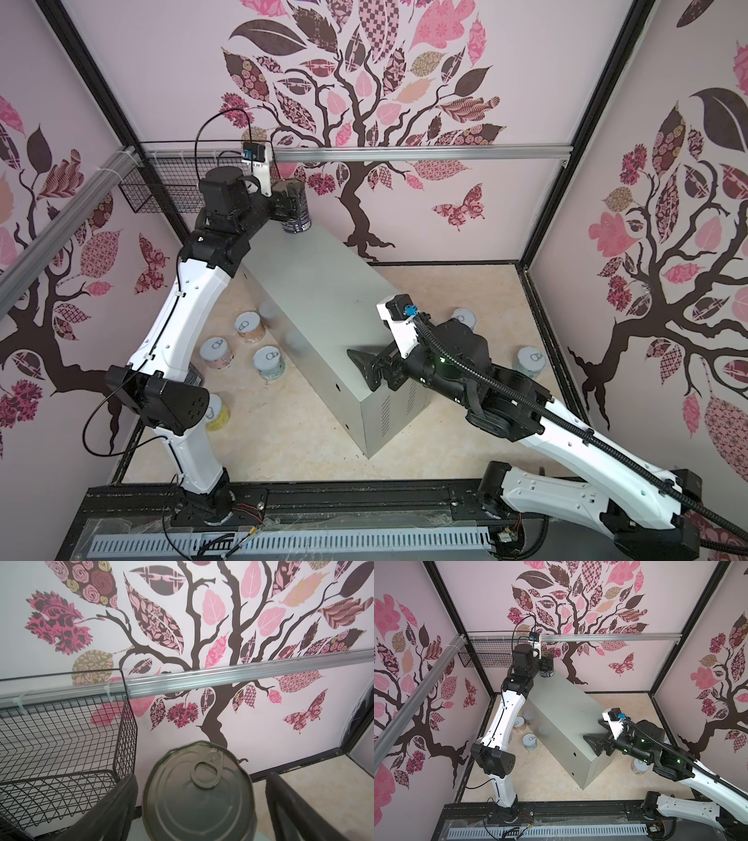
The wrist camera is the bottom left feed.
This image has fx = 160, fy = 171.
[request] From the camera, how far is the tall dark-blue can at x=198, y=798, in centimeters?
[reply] about 10.5 centimeters
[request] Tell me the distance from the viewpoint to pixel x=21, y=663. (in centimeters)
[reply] about 27.8 centimeters
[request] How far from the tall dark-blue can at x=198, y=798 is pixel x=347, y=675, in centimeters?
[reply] about 66.3 centimeters
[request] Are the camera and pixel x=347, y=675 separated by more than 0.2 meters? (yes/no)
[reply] yes
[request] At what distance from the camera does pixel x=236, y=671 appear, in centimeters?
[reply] about 33.2 centimeters
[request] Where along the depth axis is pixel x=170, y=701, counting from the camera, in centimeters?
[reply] about 38.8 centimeters
